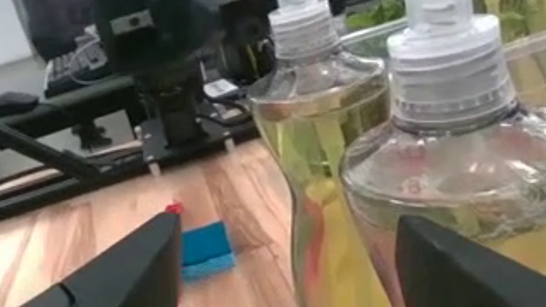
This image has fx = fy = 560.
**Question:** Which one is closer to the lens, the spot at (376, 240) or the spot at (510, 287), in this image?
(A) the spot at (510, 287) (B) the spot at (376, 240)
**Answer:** A

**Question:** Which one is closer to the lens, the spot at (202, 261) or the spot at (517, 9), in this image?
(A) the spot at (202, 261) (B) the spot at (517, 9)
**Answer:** B

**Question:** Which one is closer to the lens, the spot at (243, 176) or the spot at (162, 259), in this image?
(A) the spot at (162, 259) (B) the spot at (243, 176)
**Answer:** A

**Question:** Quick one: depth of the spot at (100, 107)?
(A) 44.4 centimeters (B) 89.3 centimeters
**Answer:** B

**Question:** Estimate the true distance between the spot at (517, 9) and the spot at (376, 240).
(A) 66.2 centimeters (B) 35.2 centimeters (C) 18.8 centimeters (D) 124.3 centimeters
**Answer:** B

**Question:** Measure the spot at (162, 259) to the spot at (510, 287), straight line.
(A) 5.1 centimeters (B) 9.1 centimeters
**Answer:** A

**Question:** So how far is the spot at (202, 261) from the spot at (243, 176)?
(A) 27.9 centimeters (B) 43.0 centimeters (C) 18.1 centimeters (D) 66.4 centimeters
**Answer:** C

